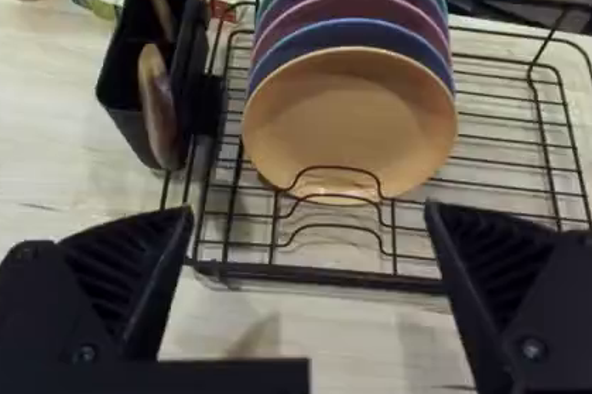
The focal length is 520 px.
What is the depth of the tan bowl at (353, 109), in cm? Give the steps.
Real span ~ 17.4 cm
Opposite edges: (243, 142), (454, 107)
Span in pixels = sqrt((454 - 243)**2 + (142 - 107)**2) = 214 px
Distance from the camera = focal length * real span / span in pixels = 520 * 17.4 / 214 = 42.3 cm
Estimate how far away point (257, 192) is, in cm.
49.5
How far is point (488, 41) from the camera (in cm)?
61.9
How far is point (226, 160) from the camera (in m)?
0.506
